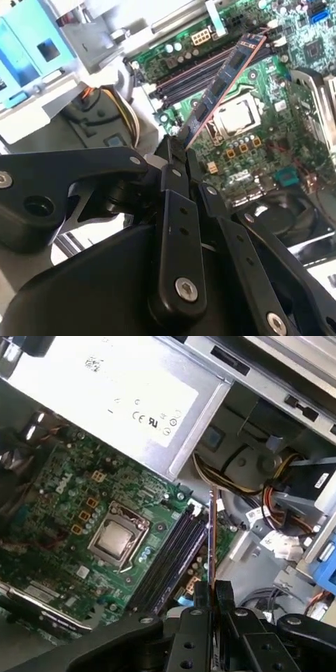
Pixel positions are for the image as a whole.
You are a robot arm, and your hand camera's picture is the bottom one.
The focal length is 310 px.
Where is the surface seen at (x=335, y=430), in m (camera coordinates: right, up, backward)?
(0.111, 0.049, -0.197)

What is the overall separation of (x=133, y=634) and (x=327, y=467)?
0.189 m

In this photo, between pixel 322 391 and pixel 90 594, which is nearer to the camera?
pixel 322 391

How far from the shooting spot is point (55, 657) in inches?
3.46

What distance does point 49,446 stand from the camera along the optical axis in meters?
0.326

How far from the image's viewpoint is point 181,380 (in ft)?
0.679

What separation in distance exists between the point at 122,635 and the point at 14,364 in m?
0.194

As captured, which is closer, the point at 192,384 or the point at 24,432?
the point at 192,384

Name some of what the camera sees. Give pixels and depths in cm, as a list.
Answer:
- square silver processor [120,537]: 36.1 cm
- grey power supply [110,383]: 21.0 cm

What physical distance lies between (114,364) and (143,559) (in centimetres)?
22.4

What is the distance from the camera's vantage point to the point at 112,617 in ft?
1.238

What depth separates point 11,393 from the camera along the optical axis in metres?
0.246

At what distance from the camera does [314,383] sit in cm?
18.8

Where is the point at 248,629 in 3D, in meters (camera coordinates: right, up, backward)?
(0.028, -0.043, -0.103)

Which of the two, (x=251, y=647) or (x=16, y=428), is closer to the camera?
(x=251, y=647)

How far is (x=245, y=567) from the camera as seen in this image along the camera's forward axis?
0.378 metres

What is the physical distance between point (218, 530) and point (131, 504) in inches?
4.19

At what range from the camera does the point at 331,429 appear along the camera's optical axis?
0.197m
